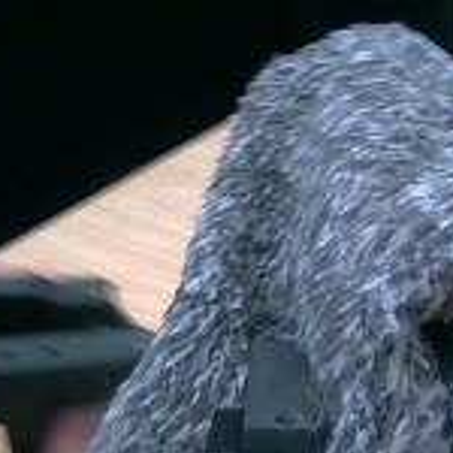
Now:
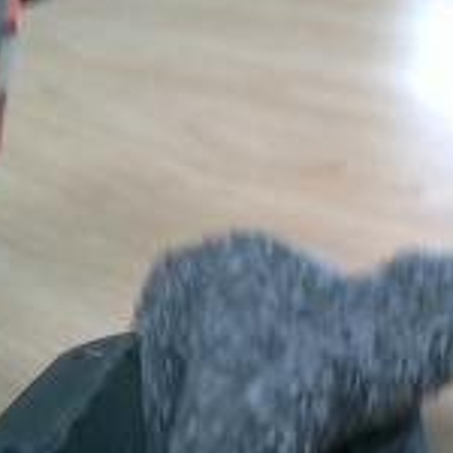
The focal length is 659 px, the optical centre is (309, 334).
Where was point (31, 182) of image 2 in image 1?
hidden
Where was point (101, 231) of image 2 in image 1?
hidden
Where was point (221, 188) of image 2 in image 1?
hidden
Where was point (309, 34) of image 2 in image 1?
out of view
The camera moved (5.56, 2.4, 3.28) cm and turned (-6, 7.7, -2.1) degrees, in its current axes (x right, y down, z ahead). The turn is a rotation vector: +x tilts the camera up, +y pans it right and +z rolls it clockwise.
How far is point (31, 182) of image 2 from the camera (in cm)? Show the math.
Match in image 1: hidden, so can't triangulate
Estimated depth ≈ 31.3 cm
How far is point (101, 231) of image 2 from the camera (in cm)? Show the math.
Match in image 1: hidden, so can't triangulate
Estimated depth ≈ 27.7 cm
